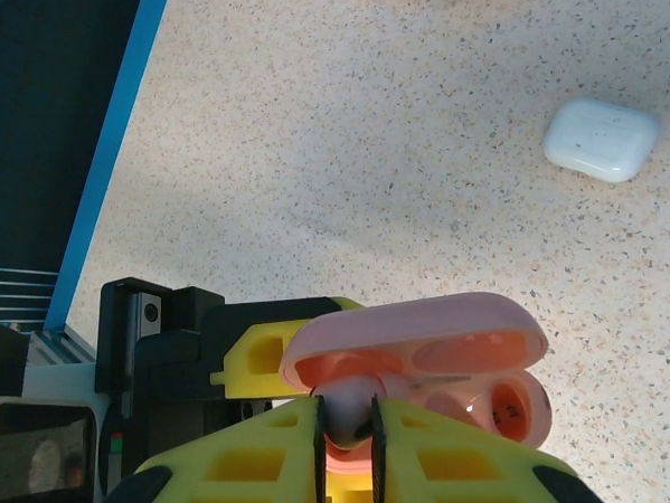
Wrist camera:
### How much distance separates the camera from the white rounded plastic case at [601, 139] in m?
0.261

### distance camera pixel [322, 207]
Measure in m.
0.389

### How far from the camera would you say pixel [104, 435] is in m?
0.122

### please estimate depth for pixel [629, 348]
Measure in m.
0.258

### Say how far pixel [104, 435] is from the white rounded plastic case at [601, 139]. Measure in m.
0.291

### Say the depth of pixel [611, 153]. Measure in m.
0.258

